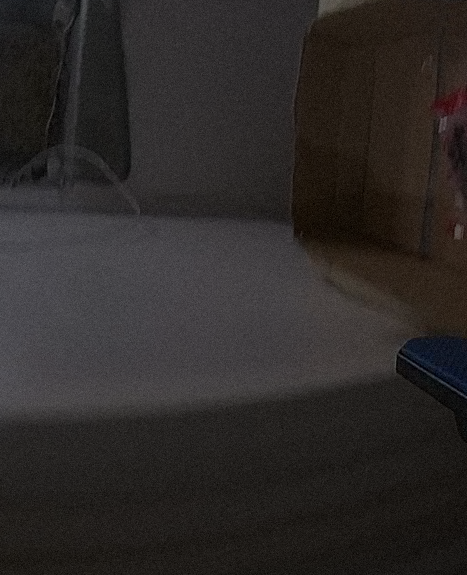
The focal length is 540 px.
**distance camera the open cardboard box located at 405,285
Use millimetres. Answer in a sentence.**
The depth of the open cardboard box located at 405,285 is 296 mm.

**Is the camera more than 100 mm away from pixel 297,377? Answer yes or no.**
Yes

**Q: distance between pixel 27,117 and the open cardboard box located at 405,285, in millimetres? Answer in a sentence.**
The vector from pixel 27,117 to the open cardboard box located at 405,285 has a length of 1311 mm.

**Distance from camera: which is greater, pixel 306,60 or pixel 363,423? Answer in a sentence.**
Between pixel 363,423 and pixel 306,60, the one that lies farther from the camera is pixel 306,60.

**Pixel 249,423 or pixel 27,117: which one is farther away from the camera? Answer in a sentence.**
Measured from the camera, the farther of pixel 249,423 and pixel 27,117 is pixel 27,117.

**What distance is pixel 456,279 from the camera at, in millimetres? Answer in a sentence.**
The distance from the camera to pixel 456,279 is 298 mm.

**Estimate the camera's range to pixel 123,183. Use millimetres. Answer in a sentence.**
The range from the camera to pixel 123,183 is 830 mm.

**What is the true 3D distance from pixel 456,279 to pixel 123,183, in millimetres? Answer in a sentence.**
In the real scene, pixel 456,279 and pixel 123,183 are separated by 633 mm, point to point.

